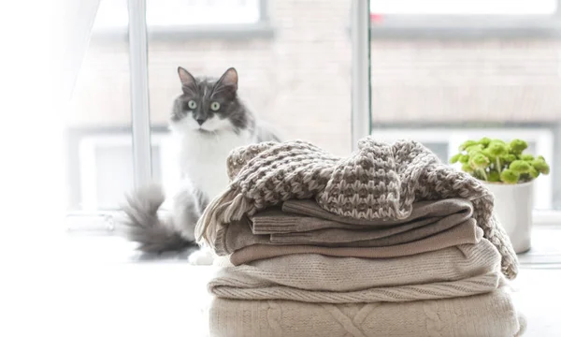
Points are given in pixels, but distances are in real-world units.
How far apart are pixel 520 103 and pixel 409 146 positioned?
834 millimetres

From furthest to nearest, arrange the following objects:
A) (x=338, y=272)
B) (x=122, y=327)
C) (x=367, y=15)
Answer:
(x=367, y=15) > (x=122, y=327) > (x=338, y=272)

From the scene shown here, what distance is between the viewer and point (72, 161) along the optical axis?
179 cm

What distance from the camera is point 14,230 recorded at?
1292 millimetres

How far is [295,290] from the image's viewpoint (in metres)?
0.87

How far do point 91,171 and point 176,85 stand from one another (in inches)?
11.7

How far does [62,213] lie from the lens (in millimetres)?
1400

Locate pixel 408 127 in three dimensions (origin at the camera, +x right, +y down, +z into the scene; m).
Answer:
(0.30, -0.09, 1.72)

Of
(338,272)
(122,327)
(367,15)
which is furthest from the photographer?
(367,15)

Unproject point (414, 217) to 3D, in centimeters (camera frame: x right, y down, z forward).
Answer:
(16, 6, 88)

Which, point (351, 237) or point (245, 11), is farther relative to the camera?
point (245, 11)

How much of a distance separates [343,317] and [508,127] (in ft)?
3.28

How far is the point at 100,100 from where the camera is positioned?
1752mm

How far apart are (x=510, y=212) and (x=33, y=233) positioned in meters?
0.86

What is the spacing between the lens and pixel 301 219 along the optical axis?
0.89 metres

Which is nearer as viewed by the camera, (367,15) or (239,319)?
(239,319)

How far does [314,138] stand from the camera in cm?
175

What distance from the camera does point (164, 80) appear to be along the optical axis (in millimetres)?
1727

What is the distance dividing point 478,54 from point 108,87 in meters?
0.85

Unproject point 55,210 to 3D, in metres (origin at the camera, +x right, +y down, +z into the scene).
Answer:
(-0.41, 0.08, 1.37)

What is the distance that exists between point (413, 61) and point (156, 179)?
0.65 m

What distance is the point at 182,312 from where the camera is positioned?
44.5 inches

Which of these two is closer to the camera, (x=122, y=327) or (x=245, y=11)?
(x=122, y=327)
